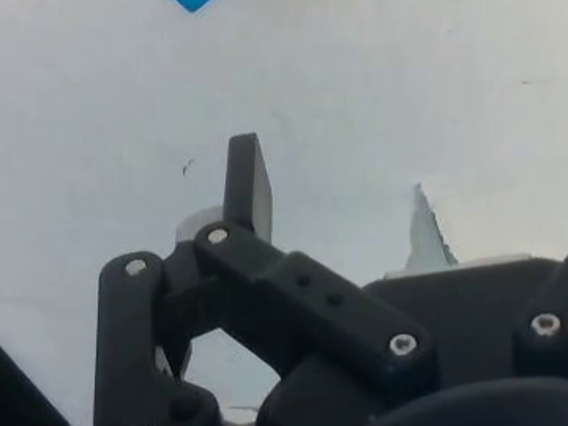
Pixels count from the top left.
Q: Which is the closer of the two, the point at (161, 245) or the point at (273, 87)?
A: The point at (273, 87)
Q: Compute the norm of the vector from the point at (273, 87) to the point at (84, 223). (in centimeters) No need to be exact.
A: 19 centimeters
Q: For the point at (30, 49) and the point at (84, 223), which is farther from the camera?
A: The point at (84, 223)
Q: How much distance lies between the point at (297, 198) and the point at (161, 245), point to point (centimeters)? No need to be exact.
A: 11 centimeters
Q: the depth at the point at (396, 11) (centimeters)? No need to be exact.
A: 55 centimeters
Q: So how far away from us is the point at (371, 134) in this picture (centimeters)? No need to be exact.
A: 62 centimeters
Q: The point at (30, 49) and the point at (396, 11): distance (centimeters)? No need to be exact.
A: 22 centimeters
